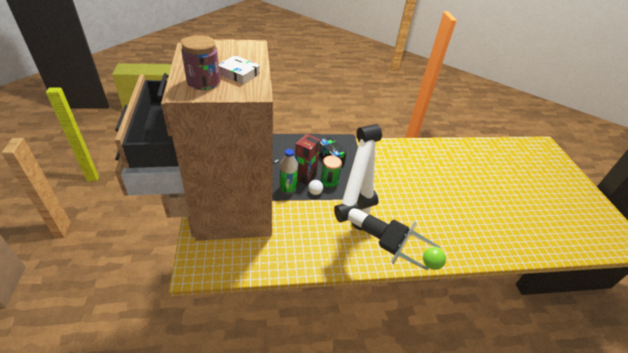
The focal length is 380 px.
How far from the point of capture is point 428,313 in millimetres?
2057

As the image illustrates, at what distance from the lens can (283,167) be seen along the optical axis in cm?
138.4

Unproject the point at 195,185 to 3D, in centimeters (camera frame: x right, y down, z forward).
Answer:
(-34.6, 2.8, 111.0)

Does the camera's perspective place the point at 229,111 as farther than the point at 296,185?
No

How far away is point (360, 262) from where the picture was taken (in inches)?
50.17

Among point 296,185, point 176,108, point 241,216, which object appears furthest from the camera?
point 296,185

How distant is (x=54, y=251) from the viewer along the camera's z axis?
214.9cm

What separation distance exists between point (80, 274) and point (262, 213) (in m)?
1.433

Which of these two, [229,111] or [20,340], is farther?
[20,340]

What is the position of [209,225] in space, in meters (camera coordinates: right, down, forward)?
(-0.340, 0.159, 1.238)

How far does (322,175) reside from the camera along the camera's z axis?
1.504 meters

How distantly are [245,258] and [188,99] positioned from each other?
56.6cm

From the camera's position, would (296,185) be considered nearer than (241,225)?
No

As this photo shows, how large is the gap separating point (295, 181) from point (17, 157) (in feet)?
4.591

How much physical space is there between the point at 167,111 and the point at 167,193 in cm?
30.5

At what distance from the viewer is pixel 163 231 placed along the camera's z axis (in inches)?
90.96

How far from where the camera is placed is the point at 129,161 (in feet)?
3.377

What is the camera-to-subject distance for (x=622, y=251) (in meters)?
1.402

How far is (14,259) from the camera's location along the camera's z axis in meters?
1.967

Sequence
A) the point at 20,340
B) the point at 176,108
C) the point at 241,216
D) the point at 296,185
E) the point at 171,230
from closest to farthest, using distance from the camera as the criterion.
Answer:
the point at 176,108, the point at 241,216, the point at 296,185, the point at 20,340, the point at 171,230

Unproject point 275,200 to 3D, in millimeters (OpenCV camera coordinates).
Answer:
(-148, 92, 1446)

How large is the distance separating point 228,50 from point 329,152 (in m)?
0.610

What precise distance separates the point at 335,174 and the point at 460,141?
0.735m
